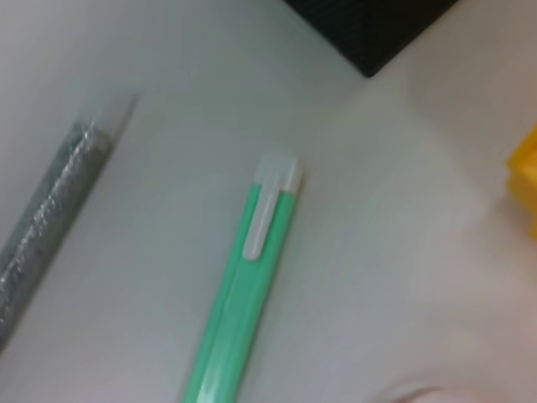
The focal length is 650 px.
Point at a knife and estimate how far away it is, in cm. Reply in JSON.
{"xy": [244, 286], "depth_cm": 20.6}
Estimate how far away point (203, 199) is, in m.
0.228
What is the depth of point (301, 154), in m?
0.229
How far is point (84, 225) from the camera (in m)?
0.230
